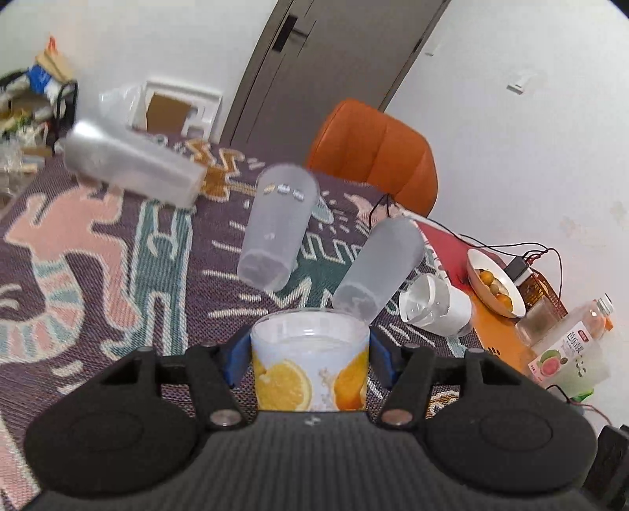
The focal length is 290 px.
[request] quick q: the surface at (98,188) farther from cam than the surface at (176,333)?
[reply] Yes
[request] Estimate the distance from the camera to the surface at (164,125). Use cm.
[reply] ~135.7 cm
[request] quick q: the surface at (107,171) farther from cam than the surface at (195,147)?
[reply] No
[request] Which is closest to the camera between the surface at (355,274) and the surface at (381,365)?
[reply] The surface at (381,365)
